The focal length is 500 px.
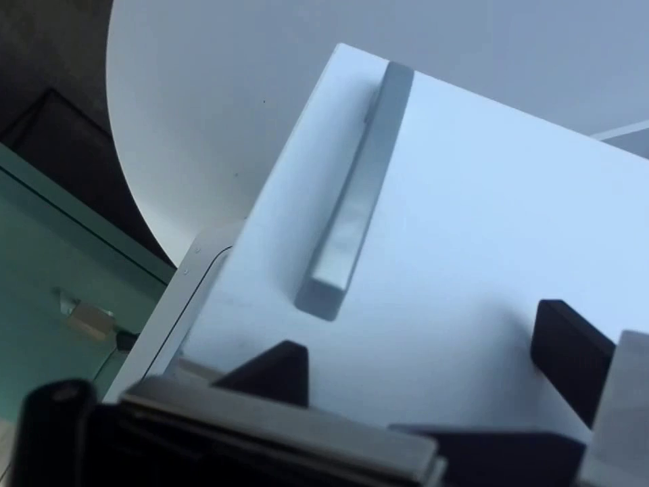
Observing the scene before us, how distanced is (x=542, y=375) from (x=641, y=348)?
0.193 feet

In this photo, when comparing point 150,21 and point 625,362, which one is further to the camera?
point 150,21

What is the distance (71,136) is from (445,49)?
1839 millimetres

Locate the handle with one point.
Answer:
[359,193]

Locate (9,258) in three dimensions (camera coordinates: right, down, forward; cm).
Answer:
(-102.6, 5.0, 158.7)

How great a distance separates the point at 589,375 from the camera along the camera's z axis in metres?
0.136

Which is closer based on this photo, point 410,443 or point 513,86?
point 410,443

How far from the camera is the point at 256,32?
458 mm

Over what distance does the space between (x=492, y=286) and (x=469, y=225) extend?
0.087 feet

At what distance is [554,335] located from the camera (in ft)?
0.501

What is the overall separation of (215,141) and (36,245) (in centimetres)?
117.5

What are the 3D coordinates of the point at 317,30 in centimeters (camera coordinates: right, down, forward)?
(-0.7, -19.0, 44.2)

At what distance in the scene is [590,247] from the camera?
201 mm

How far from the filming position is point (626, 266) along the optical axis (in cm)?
19.8

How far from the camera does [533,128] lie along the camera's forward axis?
0.747 ft

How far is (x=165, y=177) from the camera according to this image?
2.132 feet

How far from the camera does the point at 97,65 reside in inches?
62.73
